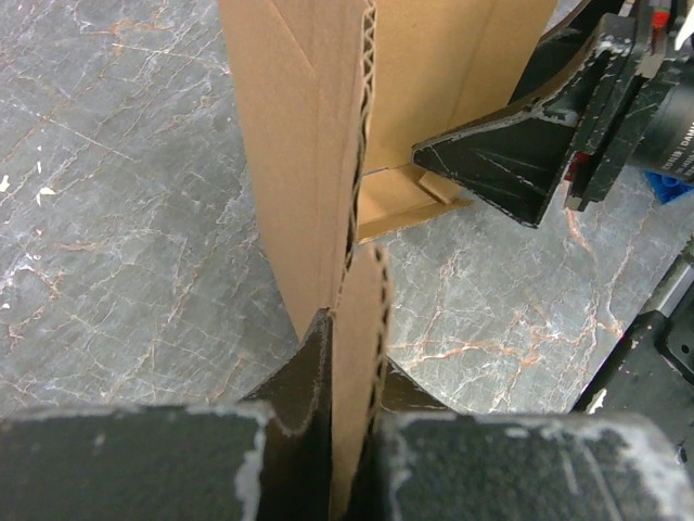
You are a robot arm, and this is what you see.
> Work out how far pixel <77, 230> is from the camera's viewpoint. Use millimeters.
Somewhere near 281 mm.
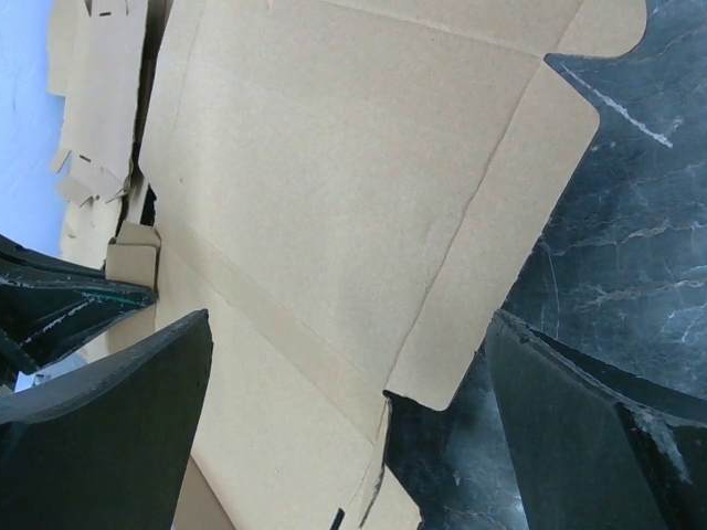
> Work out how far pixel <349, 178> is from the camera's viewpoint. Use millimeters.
Somewhere near 195 mm.
